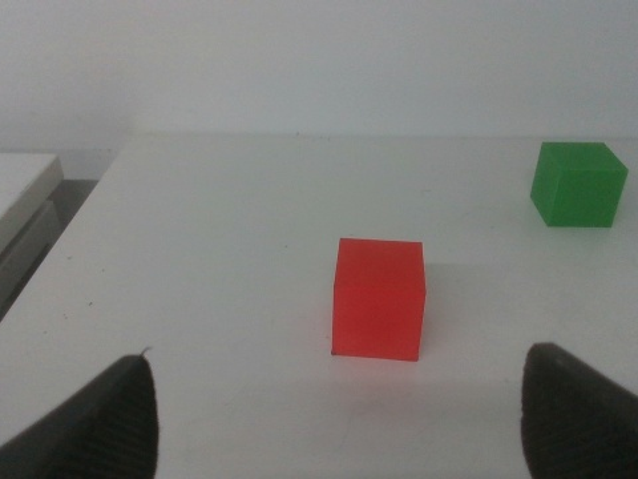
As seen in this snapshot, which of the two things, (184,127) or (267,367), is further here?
(184,127)

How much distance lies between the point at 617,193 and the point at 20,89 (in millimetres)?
562

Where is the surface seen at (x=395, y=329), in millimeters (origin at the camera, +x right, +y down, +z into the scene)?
(43, 51, 339)

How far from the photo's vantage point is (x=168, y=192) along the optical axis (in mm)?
528

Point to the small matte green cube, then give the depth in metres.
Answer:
(578, 184), 0.461 metres

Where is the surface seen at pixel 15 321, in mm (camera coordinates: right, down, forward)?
(-191, 52, 381)

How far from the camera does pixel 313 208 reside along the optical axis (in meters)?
0.504

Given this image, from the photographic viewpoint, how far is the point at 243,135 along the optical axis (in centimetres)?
63.7

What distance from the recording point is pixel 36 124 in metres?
0.632

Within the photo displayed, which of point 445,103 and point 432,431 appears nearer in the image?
point 432,431

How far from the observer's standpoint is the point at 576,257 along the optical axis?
0.450 metres

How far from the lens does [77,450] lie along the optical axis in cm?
8.5

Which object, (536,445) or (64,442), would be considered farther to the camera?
(536,445)

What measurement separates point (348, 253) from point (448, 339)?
82 millimetres

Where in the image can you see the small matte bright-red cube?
[379,300]

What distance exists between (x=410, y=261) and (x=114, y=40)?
40.1 centimetres

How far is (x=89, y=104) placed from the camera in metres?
0.620

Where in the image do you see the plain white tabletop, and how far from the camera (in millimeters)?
(227,226), 477 millimeters

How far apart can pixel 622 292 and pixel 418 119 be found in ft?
0.937

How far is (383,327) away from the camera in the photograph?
0.339 m
